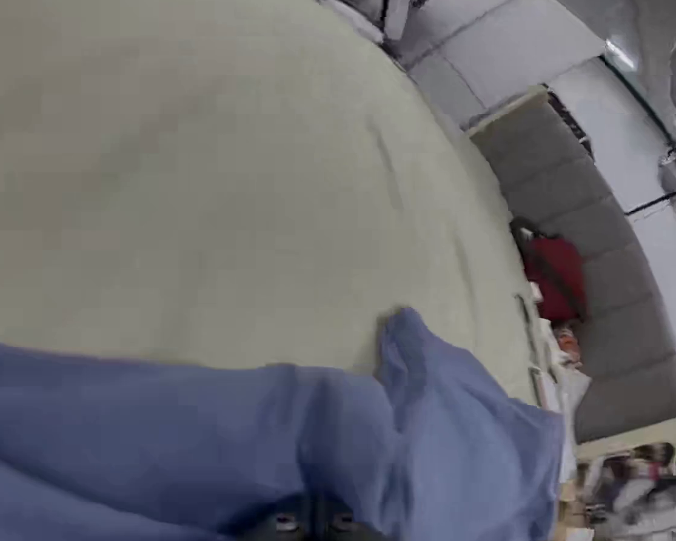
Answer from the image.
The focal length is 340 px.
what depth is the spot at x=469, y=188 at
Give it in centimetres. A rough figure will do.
68 cm.
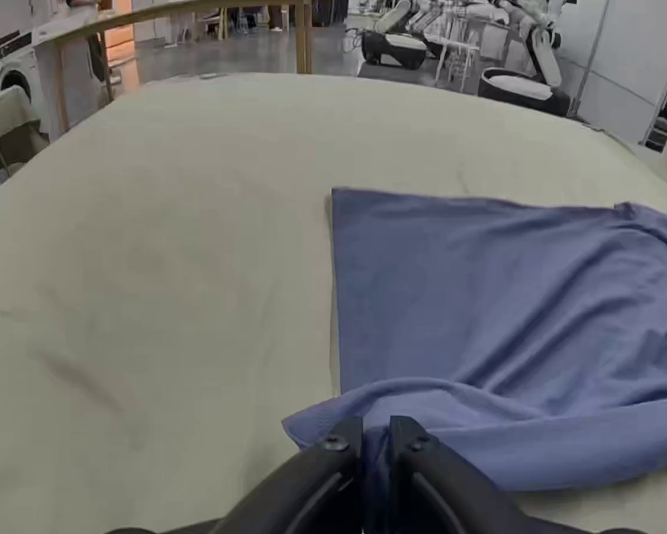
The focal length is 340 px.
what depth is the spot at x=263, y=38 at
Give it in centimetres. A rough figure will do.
506 cm.
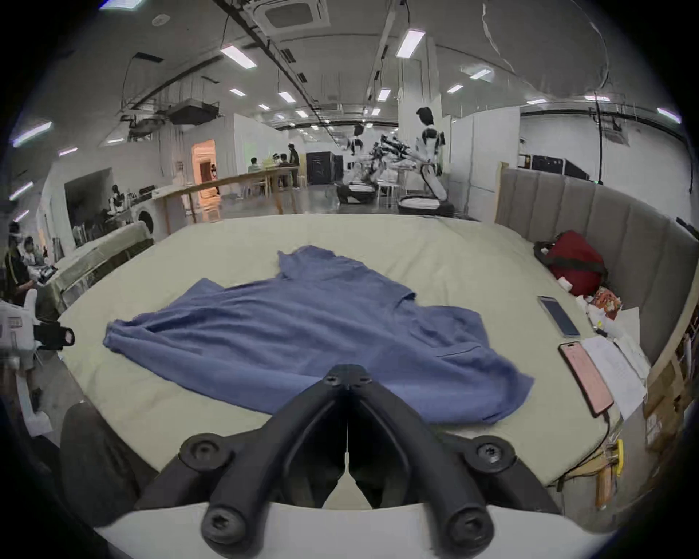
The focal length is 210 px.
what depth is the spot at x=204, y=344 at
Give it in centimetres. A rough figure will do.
26 cm.
